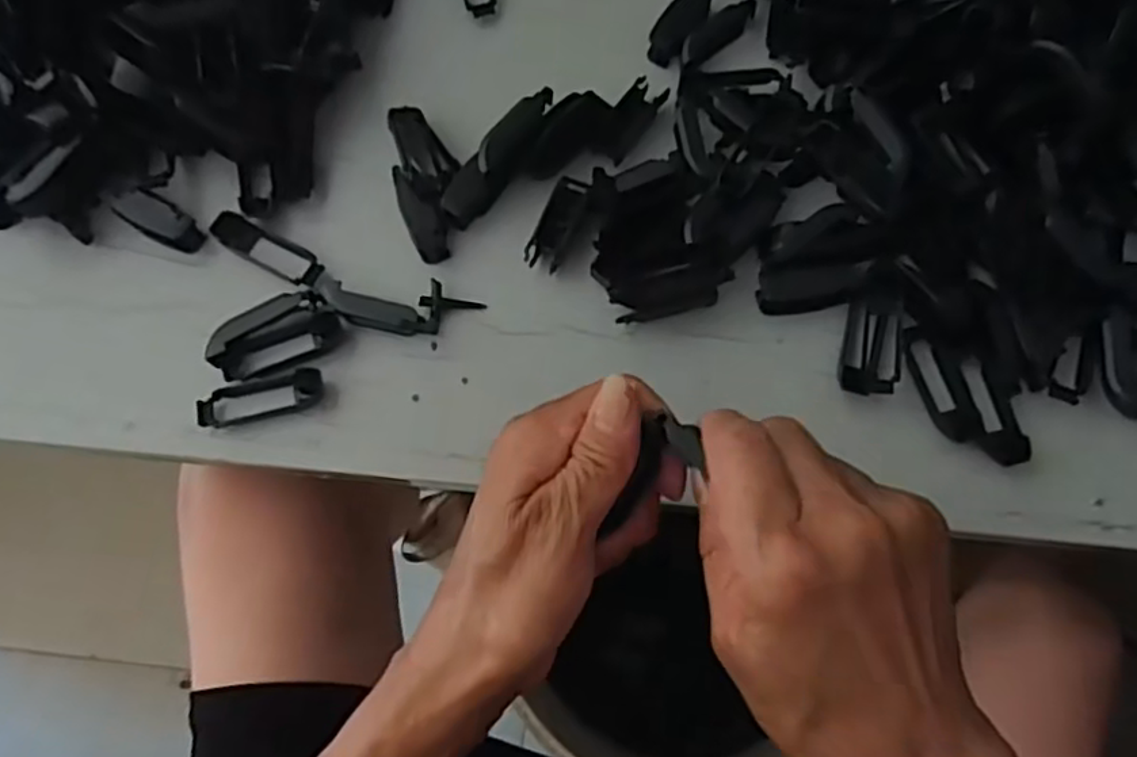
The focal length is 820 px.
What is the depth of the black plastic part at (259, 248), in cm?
38.7
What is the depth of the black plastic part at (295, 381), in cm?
36.4
